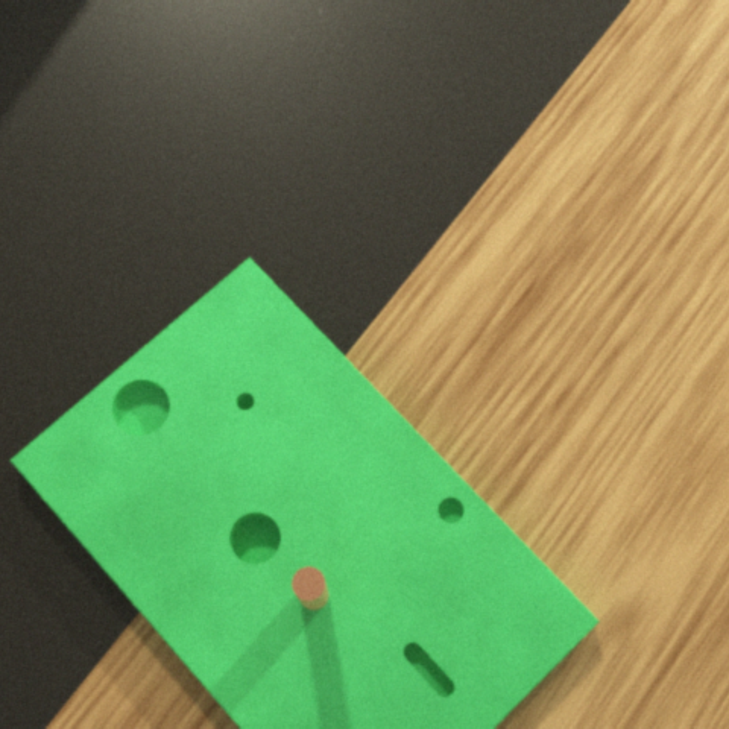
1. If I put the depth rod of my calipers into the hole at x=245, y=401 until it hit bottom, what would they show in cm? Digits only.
0.5
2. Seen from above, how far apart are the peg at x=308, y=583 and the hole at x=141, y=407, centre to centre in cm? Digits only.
8.9
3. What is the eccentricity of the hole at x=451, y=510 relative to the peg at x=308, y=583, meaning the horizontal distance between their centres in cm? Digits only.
5.4
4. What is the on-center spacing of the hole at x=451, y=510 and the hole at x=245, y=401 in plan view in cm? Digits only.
8.1
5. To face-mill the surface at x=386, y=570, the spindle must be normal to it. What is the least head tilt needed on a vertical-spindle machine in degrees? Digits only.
0
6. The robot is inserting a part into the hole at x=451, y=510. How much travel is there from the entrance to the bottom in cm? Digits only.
0.5
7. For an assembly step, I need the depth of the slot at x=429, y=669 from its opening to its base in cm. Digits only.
0.6
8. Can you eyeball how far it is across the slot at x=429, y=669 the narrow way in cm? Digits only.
0.6
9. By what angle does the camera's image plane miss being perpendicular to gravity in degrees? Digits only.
16
